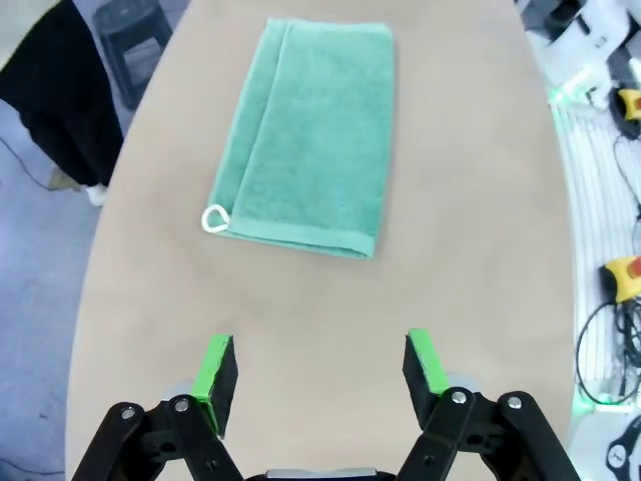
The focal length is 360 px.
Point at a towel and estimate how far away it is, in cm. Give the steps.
Position in the image: (305, 135)
Endpoints: (234, 118), (391, 145)
Size in pixels = √((391 − 234)² + (145 − 118)²) = 159 px
Real size ≈ 19.3 cm
Distance from the camera = focal length × real size ÷ size in pixels = 360 × 19.3 ÷ 159 = 43.7 cm
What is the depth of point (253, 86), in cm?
43.1
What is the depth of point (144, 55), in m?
1.47
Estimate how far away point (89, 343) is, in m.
0.33
